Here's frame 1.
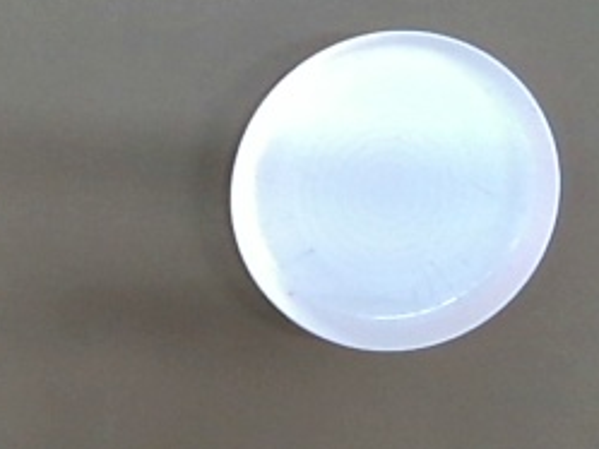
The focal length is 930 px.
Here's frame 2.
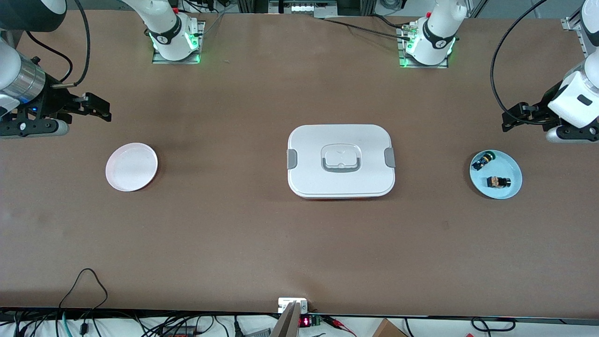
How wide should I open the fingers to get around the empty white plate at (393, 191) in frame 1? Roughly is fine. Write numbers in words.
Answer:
Nineteen centimetres
